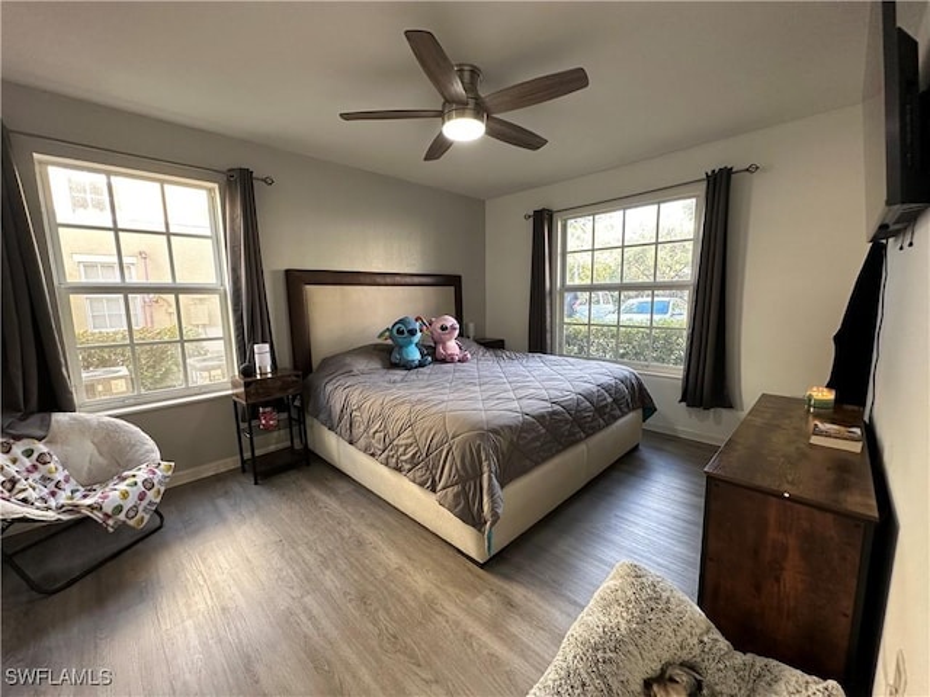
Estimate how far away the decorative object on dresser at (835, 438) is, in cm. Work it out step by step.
Opposite edges: (810, 431), (863, 440)
True size ≈ 20.9 cm
Apparent size = √((863 − 810)² + (440 − 431)²) = 54 px
Focal length ≈ 380 px
Depth = focal length × true size ÷ apparent size = 380 × 20.9 ÷ 54 = 147.1 cm
